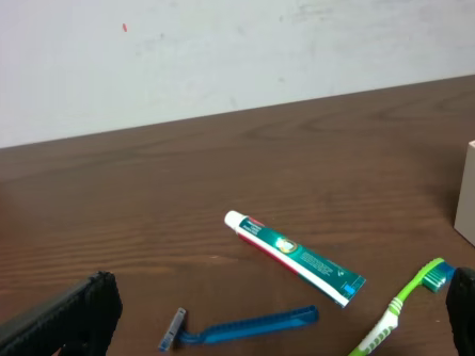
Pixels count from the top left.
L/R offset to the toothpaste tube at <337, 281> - right: 51 mm
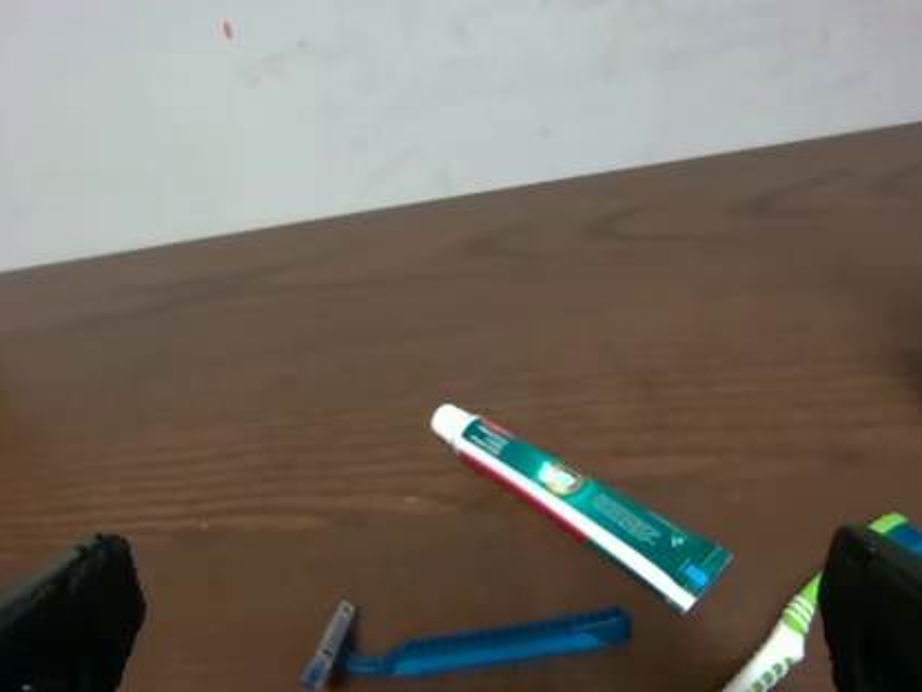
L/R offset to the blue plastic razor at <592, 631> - right: 47 mm
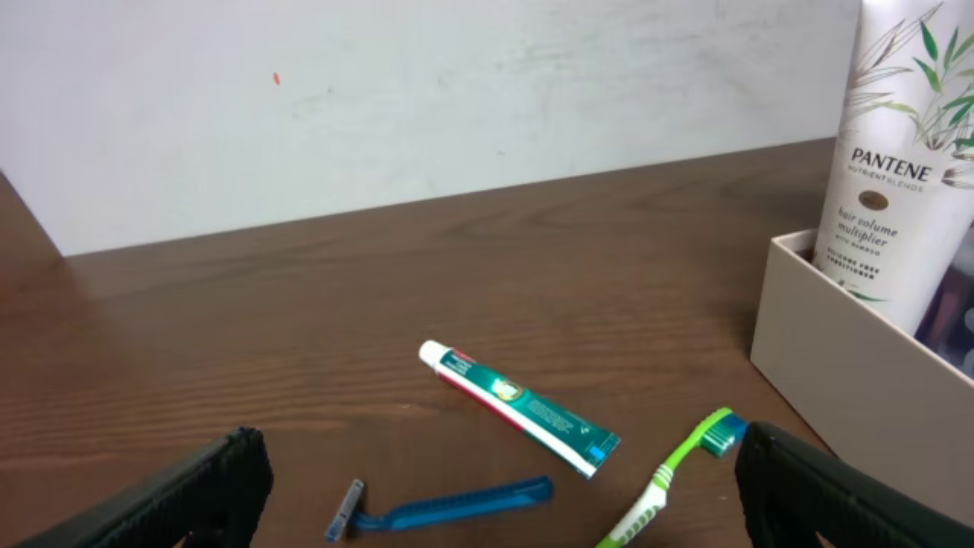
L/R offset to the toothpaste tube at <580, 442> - right: 51 mm
